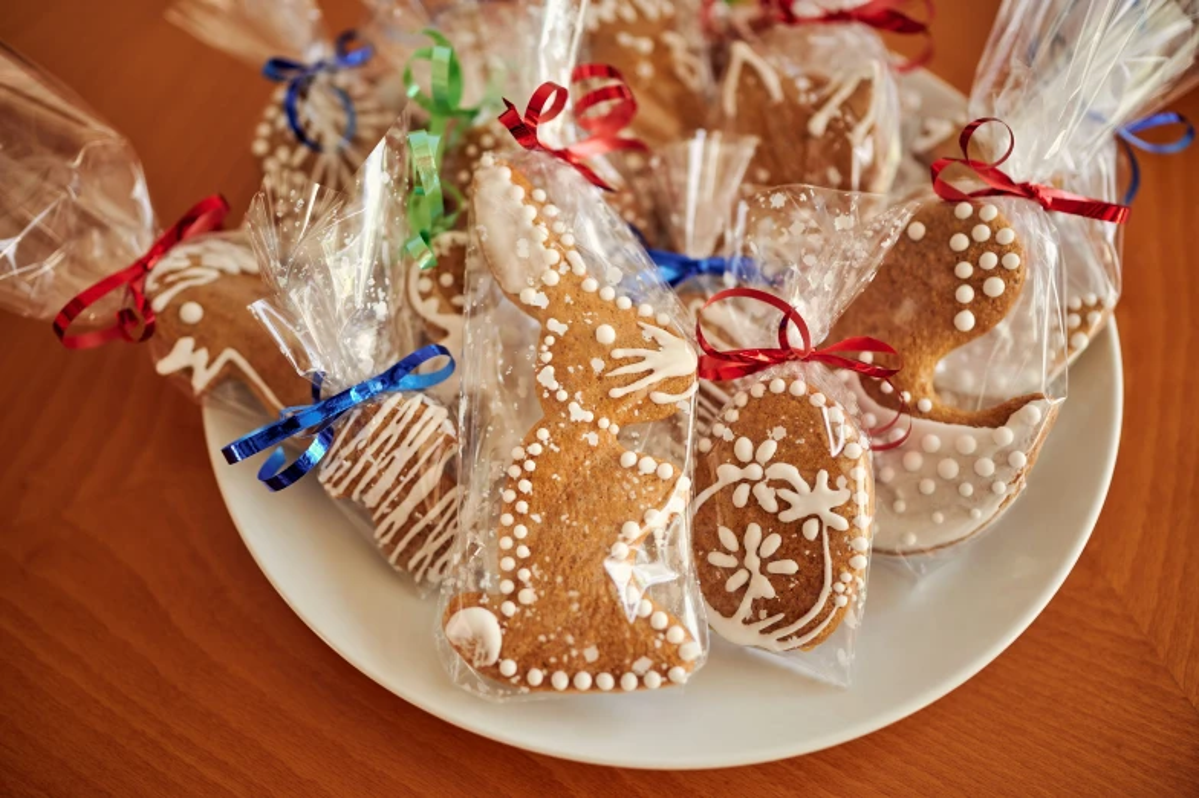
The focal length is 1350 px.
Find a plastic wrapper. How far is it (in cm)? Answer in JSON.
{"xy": [568, 451], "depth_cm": 35.5}
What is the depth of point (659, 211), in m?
0.447
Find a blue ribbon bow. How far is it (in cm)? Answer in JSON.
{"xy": [328, 415], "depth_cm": 36.6}
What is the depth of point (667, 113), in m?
0.457
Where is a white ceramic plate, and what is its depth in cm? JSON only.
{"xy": [733, 684], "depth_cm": 36.1}
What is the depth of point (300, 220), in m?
0.373
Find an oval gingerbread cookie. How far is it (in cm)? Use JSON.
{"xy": [782, 515], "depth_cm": 34.8}
